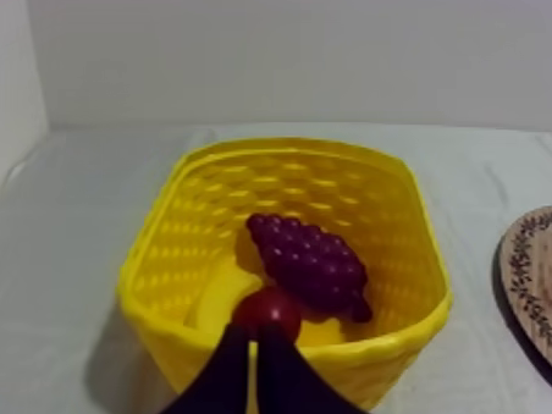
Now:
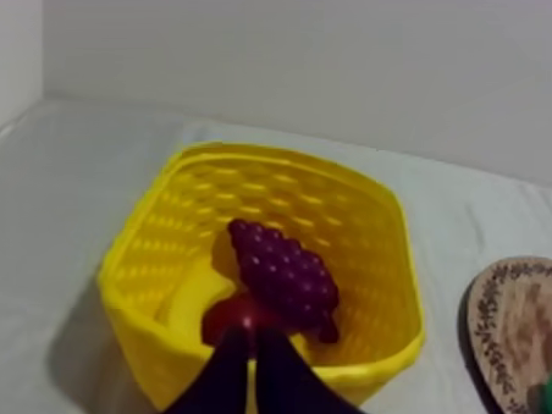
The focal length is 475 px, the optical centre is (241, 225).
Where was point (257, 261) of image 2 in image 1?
[278, 252]
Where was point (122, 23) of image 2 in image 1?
[114, 45]
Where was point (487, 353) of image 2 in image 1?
[526, 308]
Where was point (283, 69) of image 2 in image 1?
[280, 61]
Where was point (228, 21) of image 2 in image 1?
[217, 24]
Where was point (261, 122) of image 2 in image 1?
[268, 118]
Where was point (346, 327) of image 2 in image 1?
[378, 303]
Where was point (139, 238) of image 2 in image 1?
[156, 247]
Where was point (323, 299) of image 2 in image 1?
[350, 279]
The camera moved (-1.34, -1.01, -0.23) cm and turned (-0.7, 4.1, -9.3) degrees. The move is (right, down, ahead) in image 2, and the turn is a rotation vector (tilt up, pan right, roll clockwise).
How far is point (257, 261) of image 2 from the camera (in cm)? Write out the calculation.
Same point in image 1: (278, 252)
Lens distortion: small
With the camera's turn undone = (278, 252) rotated by (0.7, -4.1, 9.3) degrees = (240, 249)
Parallax in x = 240 − 257 = -17 px
Pixels from centre = 240 − 241 = -1 px
Depth = (focal length × move right − pixels from centre × move ahead) ÷ parallax = (475 × (-1.34) − (-1) × (-0.23)) ÷ (-17) = (-636.5 − 0.23) ÷ (-17) = -636.73 ÷ (-17) = 37.5 cm
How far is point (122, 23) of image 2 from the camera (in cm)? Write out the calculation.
Same point in image 1: (114, 45)
Lens distortion: too large to triangulate
Estimated depth ≈ 65.5 cm
